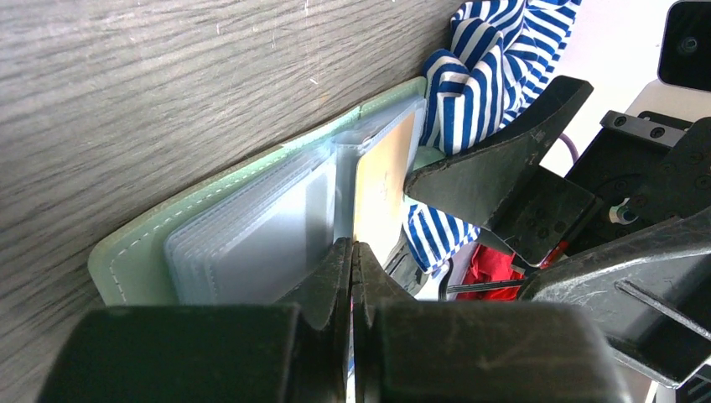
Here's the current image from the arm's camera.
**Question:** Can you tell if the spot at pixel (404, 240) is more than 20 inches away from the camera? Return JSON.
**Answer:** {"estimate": false}

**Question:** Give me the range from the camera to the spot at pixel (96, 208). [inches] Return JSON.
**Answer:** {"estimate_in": 3}

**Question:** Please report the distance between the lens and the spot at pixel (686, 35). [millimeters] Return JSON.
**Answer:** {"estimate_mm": 174}

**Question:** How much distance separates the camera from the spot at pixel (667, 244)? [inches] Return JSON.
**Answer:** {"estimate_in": 5}

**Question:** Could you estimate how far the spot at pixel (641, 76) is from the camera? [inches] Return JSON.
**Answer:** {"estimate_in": 19}

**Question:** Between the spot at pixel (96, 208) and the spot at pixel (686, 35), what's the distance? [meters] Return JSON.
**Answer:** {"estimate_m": 0.25}

